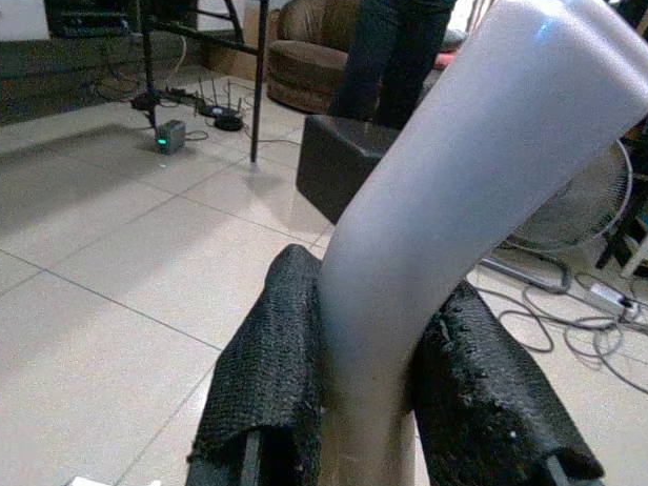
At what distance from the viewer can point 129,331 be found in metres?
0.905

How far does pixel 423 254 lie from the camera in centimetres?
6.4

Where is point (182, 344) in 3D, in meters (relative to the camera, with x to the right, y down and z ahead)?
(-0.300, 0.215, 0.903)

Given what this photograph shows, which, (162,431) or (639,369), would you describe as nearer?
(162,431)

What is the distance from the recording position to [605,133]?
0.061 meters

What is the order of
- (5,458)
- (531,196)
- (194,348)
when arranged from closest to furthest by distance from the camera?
(531,196), (5,458), (194,348)

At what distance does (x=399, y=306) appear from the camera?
67 millimetres

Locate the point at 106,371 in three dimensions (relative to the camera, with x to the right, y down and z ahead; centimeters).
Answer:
(-42.0, 24.9, 82.2)

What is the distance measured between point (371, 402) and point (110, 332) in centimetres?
95.1

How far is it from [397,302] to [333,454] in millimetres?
38

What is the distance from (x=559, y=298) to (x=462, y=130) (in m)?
1.384

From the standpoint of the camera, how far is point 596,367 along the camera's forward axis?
1037mm

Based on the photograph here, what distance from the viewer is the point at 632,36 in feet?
0.208

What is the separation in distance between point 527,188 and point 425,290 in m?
0.021

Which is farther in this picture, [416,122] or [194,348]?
[194,348]

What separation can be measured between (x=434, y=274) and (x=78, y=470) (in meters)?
0.815

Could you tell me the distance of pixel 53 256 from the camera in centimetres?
105.5

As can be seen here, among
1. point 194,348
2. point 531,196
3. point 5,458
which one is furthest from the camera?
point 194,348

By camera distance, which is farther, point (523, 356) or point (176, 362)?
point (176, 362)

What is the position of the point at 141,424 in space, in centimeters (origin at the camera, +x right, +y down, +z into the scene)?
(-32.2, 32.0, 75.3)

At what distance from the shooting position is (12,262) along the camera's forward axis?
1.015 meters

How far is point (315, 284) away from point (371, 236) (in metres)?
0.020

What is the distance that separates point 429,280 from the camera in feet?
0.213
